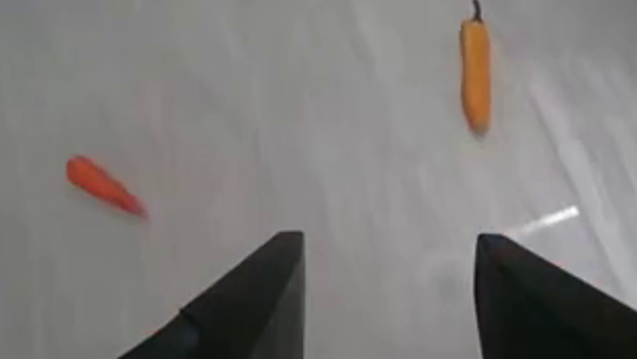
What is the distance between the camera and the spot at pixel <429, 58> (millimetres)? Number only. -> 344
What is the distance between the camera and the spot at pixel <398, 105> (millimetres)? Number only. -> 342
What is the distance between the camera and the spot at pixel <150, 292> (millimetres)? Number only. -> 355
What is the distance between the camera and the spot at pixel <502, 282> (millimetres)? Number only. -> 91
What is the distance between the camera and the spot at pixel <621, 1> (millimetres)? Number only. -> 323
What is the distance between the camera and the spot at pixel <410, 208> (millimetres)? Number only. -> 328
